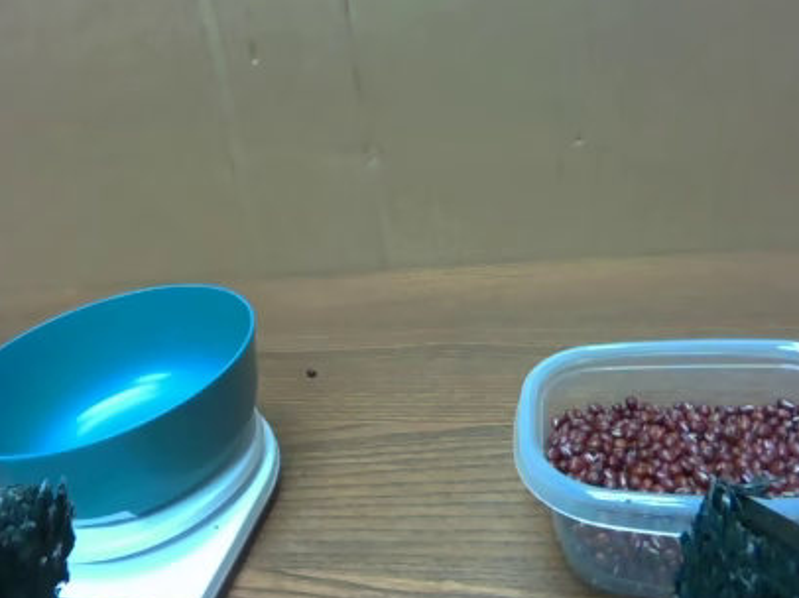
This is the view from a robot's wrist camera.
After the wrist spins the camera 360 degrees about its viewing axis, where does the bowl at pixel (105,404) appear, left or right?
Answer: left
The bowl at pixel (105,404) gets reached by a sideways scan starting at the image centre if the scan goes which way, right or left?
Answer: left
